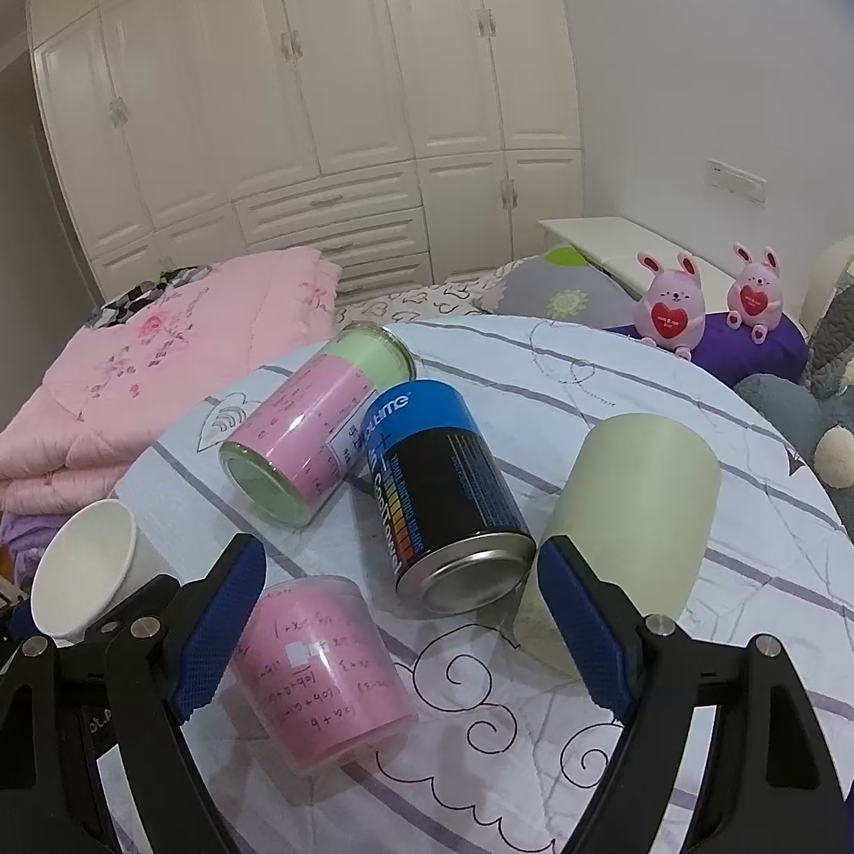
Listing them left to right as the camera sees them, which should I name first, the pink plastic cup located at (326, 675) or the pale green tumbler located at (626, 509)?
=> The pink plastic cup.
Reading across the image the way English is read, which one comes earlier, the pale green tumbler located at (626, 509) or the pink plastic cup located at (326, 675)?
=> The pink plastic cup.
